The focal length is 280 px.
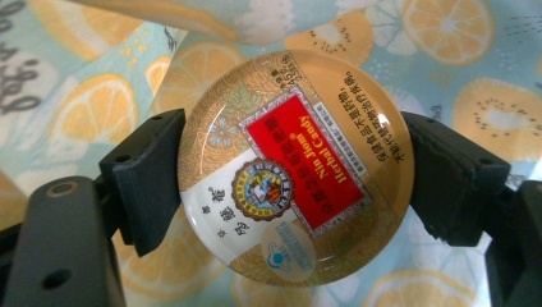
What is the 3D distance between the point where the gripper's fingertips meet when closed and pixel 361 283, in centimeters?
6.7

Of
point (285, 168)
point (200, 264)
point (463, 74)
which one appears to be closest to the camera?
point (285, 168)

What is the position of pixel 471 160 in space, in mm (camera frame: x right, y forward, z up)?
(46, 63, -2)

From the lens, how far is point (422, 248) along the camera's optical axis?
0.12 metres

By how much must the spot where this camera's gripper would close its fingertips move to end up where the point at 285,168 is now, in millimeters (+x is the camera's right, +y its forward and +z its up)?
(-1, -32, -9)

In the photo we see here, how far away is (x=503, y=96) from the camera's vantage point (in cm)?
13.5

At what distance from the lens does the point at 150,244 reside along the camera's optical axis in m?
0.07

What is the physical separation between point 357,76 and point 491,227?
48 mm

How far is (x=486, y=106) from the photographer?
134 mm

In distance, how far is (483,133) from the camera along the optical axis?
13.0 centimetres

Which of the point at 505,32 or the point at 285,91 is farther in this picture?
the point at 505,32

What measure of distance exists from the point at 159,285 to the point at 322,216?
3.01 inches

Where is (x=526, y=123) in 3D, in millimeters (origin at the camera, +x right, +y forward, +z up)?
(120, 130, 14)

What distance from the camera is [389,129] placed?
0.08 m

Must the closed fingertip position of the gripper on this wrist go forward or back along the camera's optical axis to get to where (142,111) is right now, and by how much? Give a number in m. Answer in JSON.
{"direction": "forward", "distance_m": 0.022}

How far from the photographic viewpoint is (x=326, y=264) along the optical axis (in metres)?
0.08

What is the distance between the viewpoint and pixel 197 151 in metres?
0.08

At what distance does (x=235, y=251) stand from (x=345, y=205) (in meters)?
0.03

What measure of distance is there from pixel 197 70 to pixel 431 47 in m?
0.12

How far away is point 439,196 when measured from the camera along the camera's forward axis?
7.1 centimetres

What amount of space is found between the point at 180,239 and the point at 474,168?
4.11 inches

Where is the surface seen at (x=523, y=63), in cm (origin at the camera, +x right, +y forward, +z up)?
(12.8, 14.0, 4.6)

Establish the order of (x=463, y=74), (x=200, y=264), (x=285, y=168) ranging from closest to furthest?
1. (x=285, y=168)
2. (x=200, y=264)
3. (x=463, y=74)

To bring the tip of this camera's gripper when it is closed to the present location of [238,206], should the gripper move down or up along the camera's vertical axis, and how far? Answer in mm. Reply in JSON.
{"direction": "down", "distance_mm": 19}

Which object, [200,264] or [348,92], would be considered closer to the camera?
[348,92]

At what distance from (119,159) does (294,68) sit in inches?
1.99

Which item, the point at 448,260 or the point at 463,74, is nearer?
the point at 448,260
